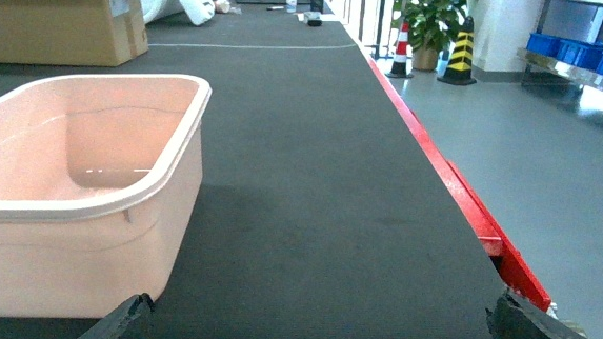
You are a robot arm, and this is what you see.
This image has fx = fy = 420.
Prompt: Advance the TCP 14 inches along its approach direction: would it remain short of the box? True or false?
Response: False.

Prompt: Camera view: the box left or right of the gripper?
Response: Left.

